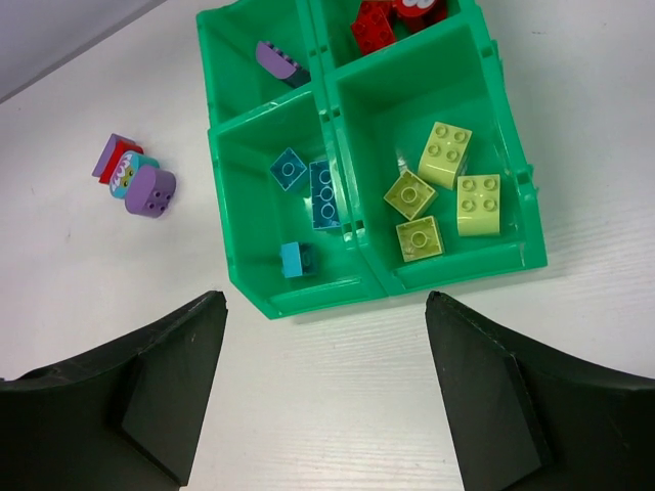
From fingertips to the red legos at column 370, row 29, what's the distance? Tell me briefly.
29.5 cm.
